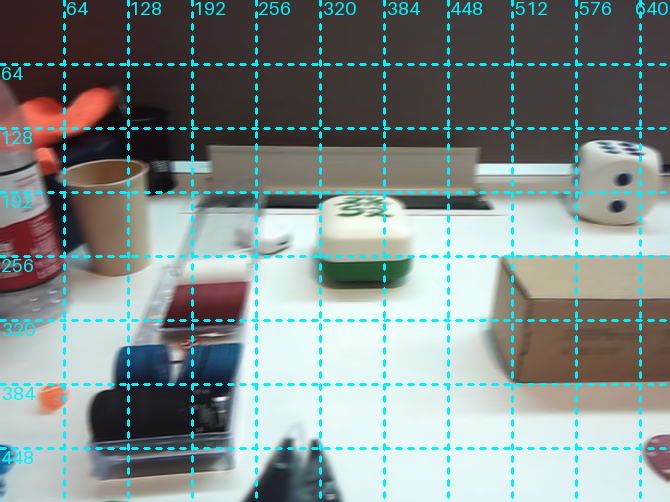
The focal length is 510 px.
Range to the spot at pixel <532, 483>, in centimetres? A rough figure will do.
It's about 28 cm away.
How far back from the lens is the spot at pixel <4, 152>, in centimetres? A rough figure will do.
Its depth is about 36 cm.
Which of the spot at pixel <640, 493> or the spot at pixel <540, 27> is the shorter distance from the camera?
Closer: the spot at pixel <640, 493>
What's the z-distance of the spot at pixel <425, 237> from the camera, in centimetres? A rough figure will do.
Around 57 cm.
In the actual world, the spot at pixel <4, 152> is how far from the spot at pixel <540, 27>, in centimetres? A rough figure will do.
Approximately 61 cm.
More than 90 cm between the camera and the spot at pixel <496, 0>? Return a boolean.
False
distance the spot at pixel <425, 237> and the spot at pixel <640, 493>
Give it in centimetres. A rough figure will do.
It comes to 34 cm.
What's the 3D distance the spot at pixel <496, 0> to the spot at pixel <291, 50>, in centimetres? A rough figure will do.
About 27 cm apart.
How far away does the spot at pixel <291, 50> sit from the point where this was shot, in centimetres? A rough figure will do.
I'd estimate 68 cm.
